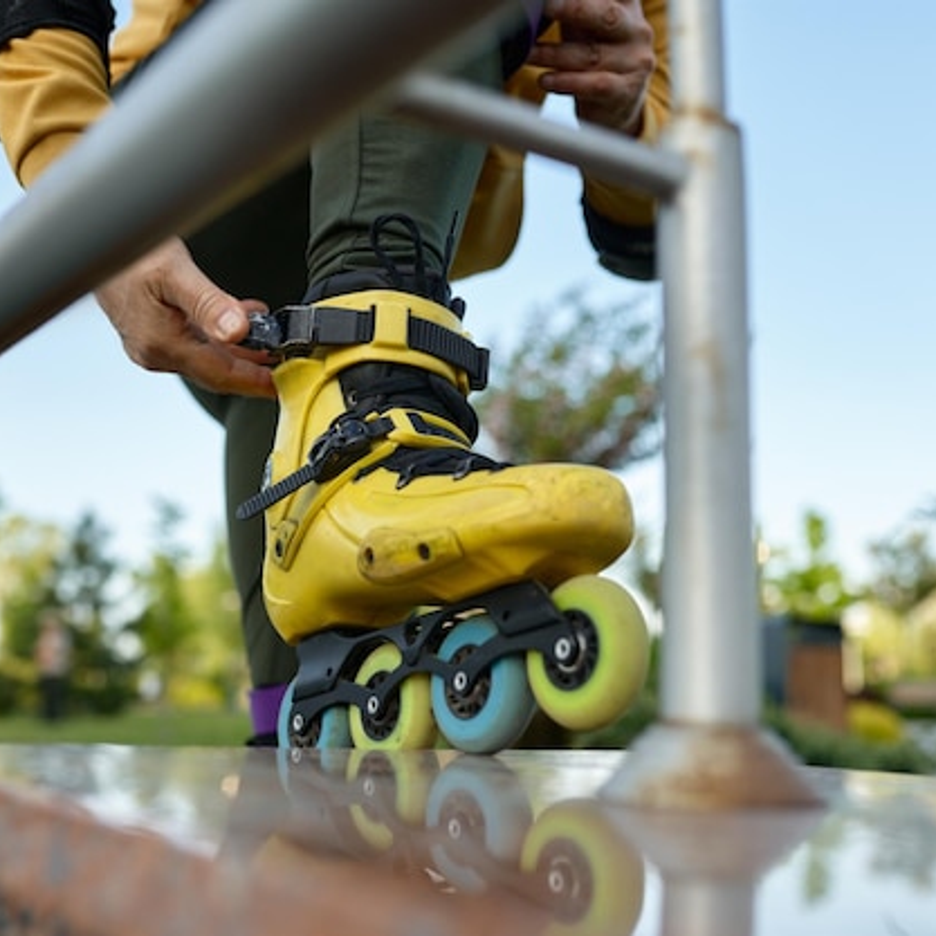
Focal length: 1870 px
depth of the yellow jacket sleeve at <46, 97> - 1.24 m
